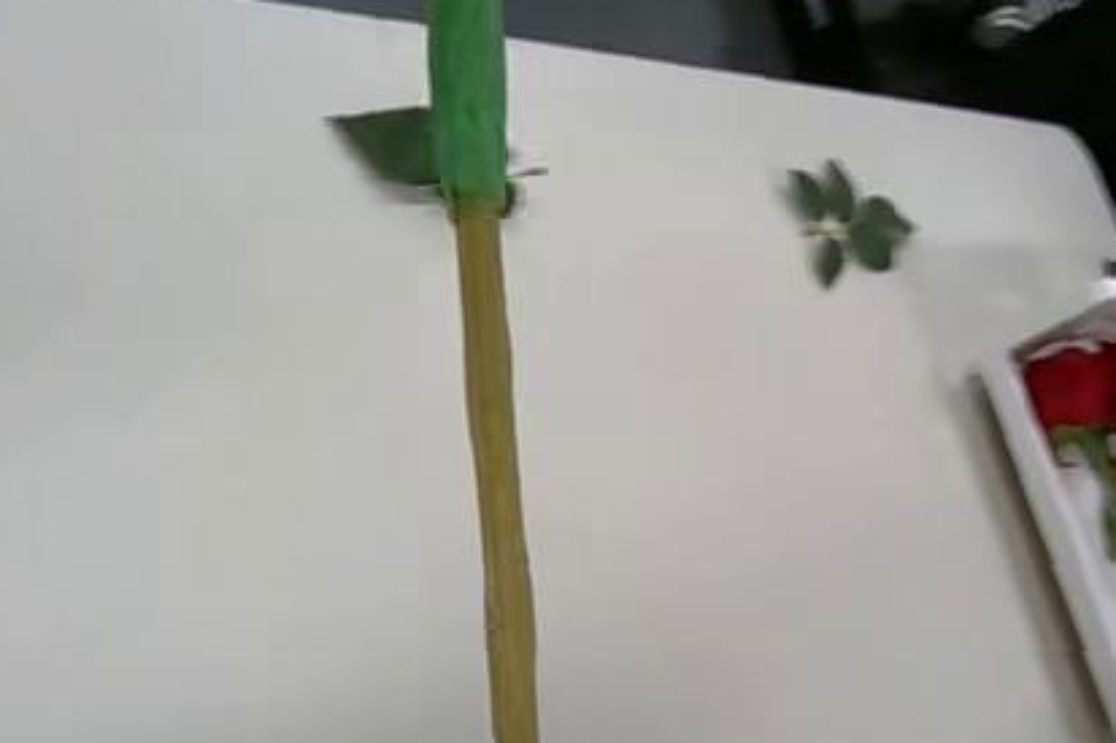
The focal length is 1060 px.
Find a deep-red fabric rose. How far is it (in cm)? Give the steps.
Position in the image: (1074, 385)
Edge pixels: (1030, 395), (1113, 383)
Span in pixels = √((1113 - 1030)² + (395 - 383)²) = 84 px
True span ≈ 6.1 cm
Depth = focal length × true span / span in pixels = 1060 × 6.1 / 84 = 77.0 cm
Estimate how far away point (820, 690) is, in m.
0.626
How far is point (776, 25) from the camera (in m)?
2.272
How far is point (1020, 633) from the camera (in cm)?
77.4
